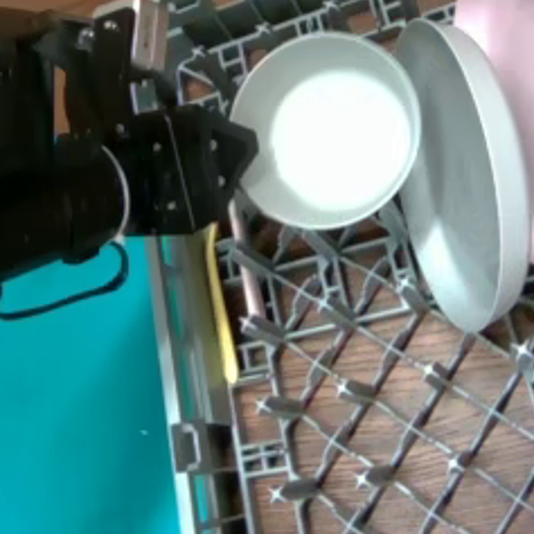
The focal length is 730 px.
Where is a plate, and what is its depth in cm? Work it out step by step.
Position in the image: (465, 190)
Opposite edges: (457, 30), (471, 330)
Apparent size = sqrt((471 - 457)^2 + (330 - 30)^2) = 300 px
True size: about 17.4 cm
Depth = focal length * true size / apparent size = 730 * 17.4 / 300 = 42.3 cm
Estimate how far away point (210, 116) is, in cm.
40.2
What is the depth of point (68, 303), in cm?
62.1
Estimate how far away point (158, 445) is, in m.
0.57
